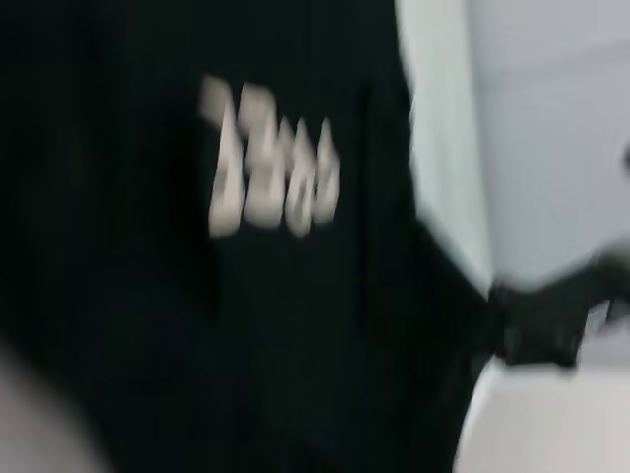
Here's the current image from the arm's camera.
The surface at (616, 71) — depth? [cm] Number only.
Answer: 74.9
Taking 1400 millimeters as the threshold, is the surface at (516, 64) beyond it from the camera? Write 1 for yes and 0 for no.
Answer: 0
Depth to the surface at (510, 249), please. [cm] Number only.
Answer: 83.7
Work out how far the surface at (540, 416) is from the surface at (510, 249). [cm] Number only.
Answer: 22.5
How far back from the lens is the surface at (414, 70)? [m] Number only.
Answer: 0.614
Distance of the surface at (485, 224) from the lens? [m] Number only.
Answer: 0.849
